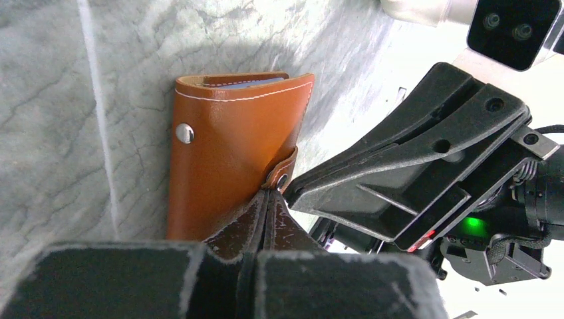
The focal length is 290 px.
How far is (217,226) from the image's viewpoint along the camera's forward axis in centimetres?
12.3

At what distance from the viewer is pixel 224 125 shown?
98mm

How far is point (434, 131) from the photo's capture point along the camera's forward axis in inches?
5.87

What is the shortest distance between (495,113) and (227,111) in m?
0.13

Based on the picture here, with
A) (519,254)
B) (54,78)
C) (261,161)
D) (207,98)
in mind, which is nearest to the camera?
(54,78)

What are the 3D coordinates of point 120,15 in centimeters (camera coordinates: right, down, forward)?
(-4.0, -3.6, 7.1)

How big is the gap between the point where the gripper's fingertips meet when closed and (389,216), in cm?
8.1

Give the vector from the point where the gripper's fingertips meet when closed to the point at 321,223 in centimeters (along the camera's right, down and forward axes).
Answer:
(6.1, 6.8, 24.3)

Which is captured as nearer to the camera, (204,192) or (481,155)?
(204,192)

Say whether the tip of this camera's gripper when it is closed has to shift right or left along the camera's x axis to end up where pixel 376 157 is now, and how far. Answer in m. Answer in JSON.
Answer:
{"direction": "right", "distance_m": 0.054}

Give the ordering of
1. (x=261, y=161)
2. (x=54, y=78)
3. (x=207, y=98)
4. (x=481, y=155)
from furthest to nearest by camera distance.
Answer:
(x=481, y=155) > (x=261, y=161) > (x=207, y=98) > (x=54, y=78)

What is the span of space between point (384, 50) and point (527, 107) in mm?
187

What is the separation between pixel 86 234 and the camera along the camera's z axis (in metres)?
0.09

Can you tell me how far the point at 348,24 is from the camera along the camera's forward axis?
19.2 cm

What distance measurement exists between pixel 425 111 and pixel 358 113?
6.42 inches

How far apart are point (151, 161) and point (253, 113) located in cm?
4.0

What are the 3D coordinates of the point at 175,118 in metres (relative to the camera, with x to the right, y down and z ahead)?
(-0.035, -0.014, 0.096)

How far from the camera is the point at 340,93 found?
9.33 inches

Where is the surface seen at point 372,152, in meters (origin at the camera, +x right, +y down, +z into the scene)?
(0.048, -0.005, 0.149)

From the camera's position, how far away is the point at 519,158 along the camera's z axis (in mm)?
153

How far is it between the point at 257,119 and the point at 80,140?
5.7cm

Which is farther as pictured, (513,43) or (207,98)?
(513,43)

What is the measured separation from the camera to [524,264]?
0.23 metres

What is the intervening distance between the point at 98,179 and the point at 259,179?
0.07 metres

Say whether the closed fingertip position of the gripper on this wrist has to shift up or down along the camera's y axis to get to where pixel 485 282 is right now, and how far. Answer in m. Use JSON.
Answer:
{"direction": "down", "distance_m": 0.090}

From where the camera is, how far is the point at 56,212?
0.257 ft

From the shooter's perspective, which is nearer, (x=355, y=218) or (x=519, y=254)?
(x=355, y=218)
